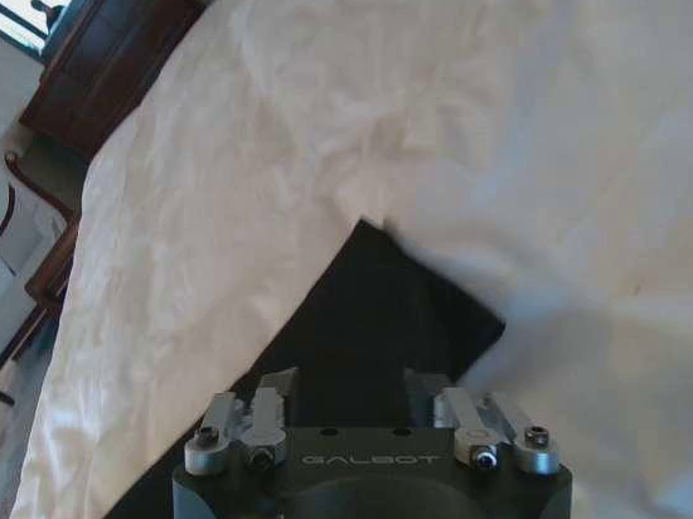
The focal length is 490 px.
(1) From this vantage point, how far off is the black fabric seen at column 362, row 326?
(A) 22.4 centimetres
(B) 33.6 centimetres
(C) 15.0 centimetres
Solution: B
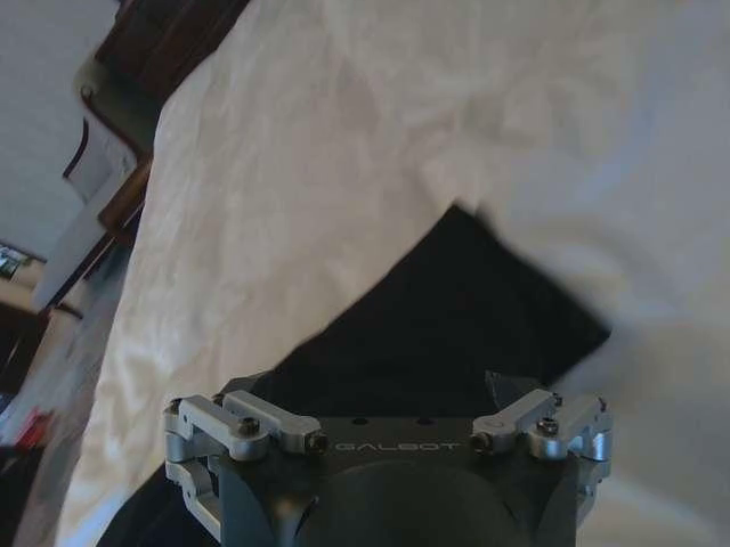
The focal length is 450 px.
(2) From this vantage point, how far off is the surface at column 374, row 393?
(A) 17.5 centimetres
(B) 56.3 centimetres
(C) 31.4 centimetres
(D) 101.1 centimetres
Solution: C
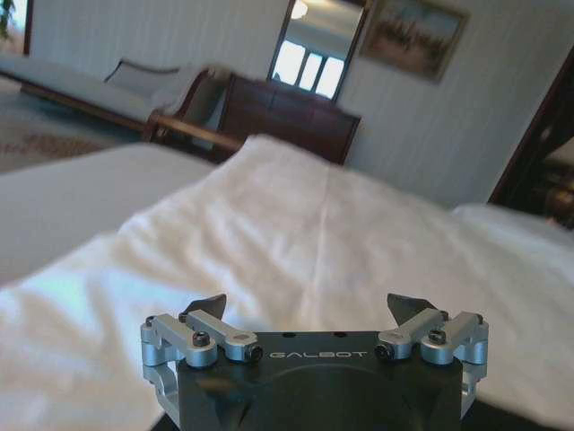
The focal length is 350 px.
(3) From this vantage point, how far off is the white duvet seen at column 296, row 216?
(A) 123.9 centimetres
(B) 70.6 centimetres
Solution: B
